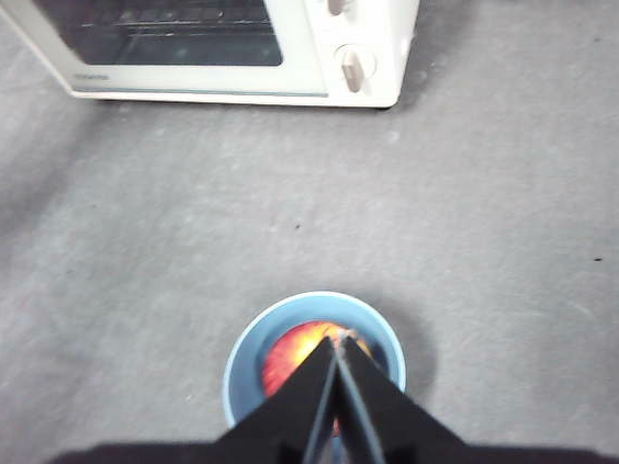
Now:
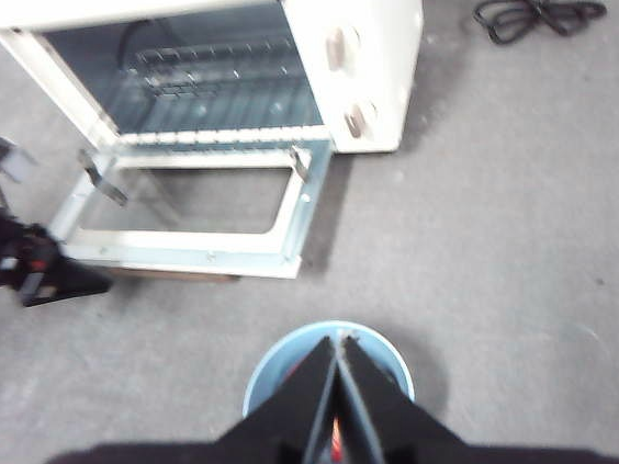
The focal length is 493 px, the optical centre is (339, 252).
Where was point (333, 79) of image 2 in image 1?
[332, 23]
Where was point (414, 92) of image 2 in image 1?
[414, 44]
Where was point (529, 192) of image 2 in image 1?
[531, 161]
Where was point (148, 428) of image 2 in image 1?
[121, 393]
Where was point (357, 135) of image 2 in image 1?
[354, 89]
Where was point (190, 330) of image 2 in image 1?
[167, 292]
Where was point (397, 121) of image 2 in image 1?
[397, 75]
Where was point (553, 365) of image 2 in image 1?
[546, 344]
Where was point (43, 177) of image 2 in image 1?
[5, 116]
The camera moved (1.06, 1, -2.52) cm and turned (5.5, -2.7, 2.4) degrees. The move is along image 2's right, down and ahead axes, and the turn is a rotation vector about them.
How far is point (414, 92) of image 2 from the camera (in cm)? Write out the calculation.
Match in image 1: (414, 44)
Lens distortion: small
With the camera's turn undone = (414, 44) rotated by (-5.5, 2.7, -2.4) degrees = (427, 93)
Parallax in x = 427 - 414 = 13 px
Pixels from centre = 427 - 339 = 88 px
Depth = (focal length * move right - pixels from centre * move ahead) / parallax = (493 * 1.06 - 88 * (-2.52)) / 13 = (522.58 - (-221.76)) / 13 = 744.34 / 13 = 57.3 cm
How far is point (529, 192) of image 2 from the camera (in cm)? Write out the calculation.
Match in image 1: (531, 161)
Lens distortion: small
With the camera's turn undone = (531, 161) rotated by (-5.5, 2.7, -2.4) degrees = (552, 199)
Parallax in x = 552 - 529 = 23 px
Pixels from centre = 552 - 339 = 213 px
Depth = (focal length * move right - pixels from centre * move ahead) / parallax = (493 * 1.06 - 213 * (-2.52)) / 23 = (522.58 - (-536.76)) / 23 = 1059.34 / 23 = 46.1 cm
